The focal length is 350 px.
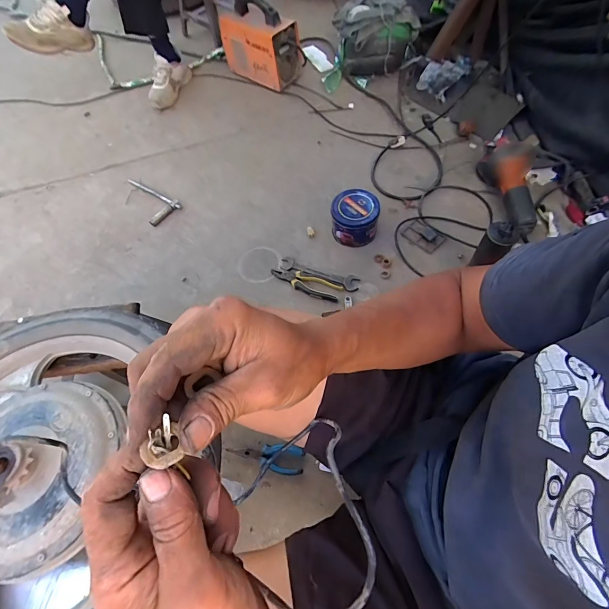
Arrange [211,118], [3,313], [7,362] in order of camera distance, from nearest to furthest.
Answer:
[7,362]
[3,313]
[211,118]

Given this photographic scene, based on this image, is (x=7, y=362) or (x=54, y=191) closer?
(x=7, y=362)

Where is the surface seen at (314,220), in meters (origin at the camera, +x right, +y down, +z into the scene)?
(0.029, -0.230, 0.958)

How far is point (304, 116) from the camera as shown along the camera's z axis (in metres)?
1.08

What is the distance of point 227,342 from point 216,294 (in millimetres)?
728

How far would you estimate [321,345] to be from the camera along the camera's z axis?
0.25 metres

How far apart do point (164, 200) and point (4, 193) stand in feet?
1.75

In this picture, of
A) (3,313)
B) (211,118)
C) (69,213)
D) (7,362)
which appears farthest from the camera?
(211,118)

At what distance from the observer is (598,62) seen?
67.0 cm

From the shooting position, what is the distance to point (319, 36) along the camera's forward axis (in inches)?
41.08

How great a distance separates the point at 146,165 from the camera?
1.09 meters

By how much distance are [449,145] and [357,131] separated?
0.26m

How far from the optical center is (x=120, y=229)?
1010 millimetres

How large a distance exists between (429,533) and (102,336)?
0.50 meters

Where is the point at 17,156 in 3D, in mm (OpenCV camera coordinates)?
(-960, -494, 1163)

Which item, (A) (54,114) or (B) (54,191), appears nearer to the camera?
(B) (54,191)

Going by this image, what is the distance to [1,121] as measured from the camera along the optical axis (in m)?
1.23

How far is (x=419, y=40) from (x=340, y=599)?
119.2cm

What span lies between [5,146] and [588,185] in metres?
1.75

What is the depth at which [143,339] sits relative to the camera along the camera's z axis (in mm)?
505

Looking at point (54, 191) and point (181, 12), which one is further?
point (181, 12)

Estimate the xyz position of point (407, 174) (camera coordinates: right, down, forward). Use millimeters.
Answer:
(283, -359, 957)

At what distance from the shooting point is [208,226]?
990 millimetres
